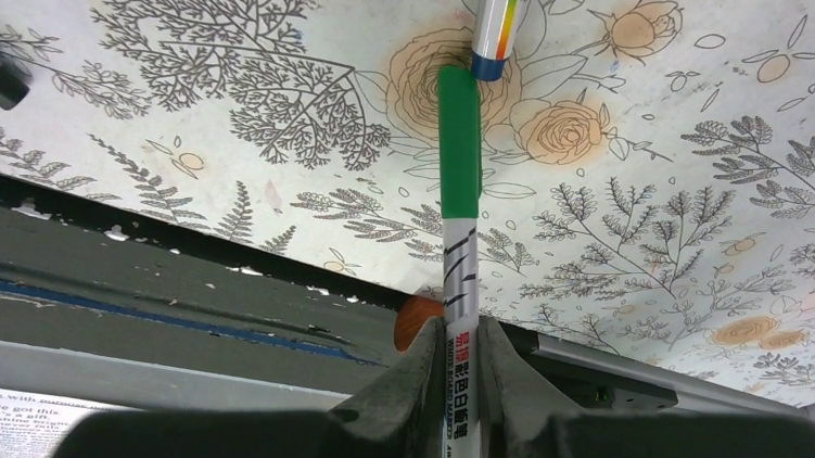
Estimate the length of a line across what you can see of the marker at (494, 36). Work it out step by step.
Physical span ≈ 1.0 cm
Edges: (474, 30), (512, 43)
Span in the image = √((512 − 474)² + (43 − 30)²) = 40 px
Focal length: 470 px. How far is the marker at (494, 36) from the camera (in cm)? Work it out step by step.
Depth = focal length × physical span ÷ span in the image = 470 × 1.0 ÷ 40 = 11.8 cm
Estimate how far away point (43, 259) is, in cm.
19.3
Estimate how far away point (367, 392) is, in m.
0.087
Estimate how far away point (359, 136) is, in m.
0.153
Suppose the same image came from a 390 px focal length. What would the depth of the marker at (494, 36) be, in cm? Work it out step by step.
Depth = focal length × physical span ÷ span in the image = 390 × 1.0 ÷ 40 = 9.8 cm
